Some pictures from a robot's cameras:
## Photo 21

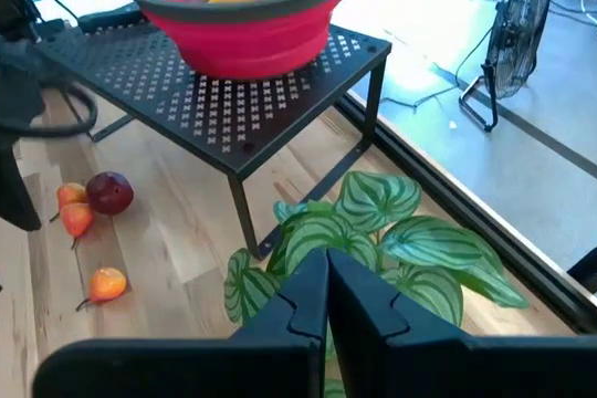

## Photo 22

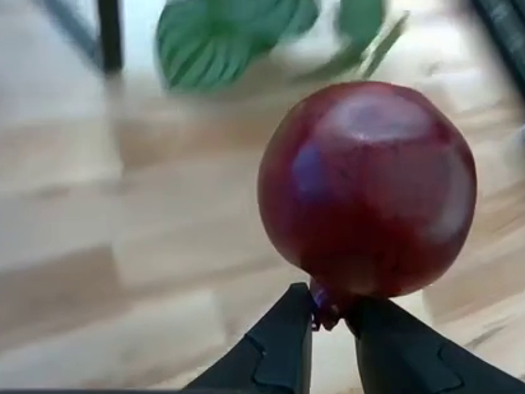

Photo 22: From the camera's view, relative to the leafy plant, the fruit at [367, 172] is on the right.
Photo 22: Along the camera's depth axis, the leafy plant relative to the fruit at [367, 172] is farther.
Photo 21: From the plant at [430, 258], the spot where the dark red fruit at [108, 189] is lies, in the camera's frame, 274 mm to the left, 42 mm up and 181 mm forward.
